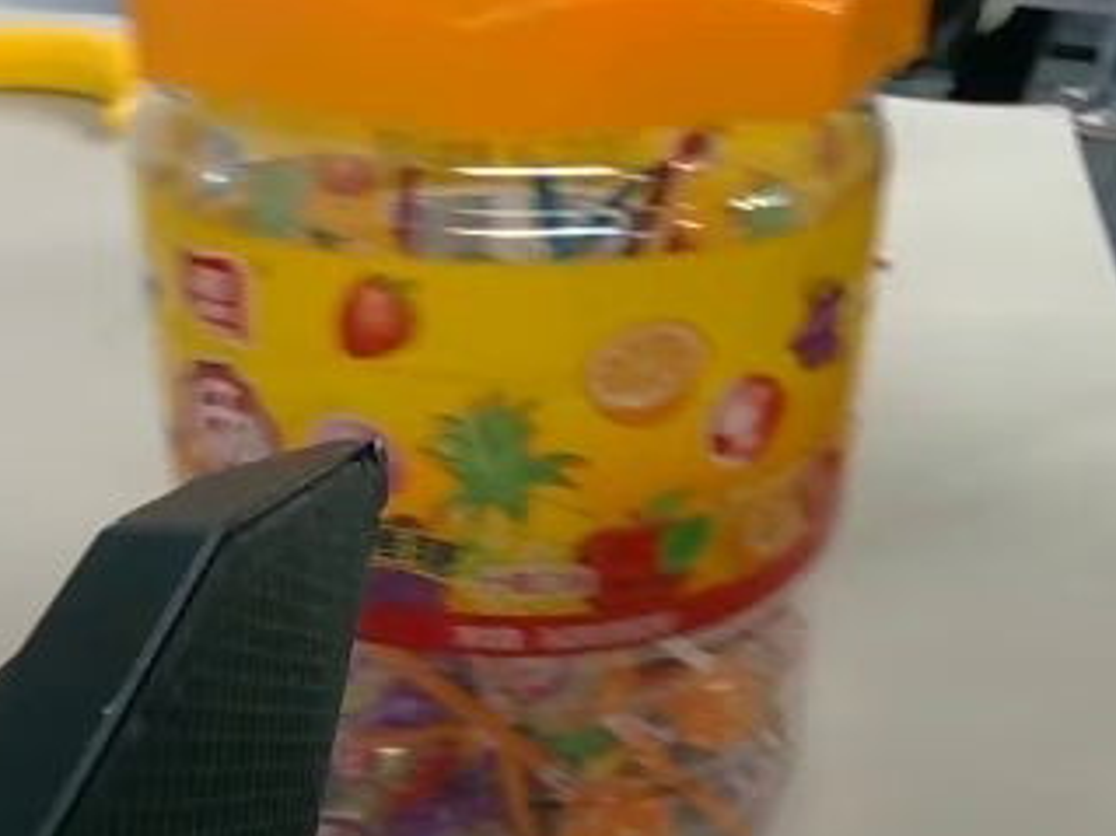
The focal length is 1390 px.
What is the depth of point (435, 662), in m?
0.237
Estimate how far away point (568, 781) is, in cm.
25.3
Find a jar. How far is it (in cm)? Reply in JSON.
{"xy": [512, 341], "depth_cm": 20.4}
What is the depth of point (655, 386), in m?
0.209
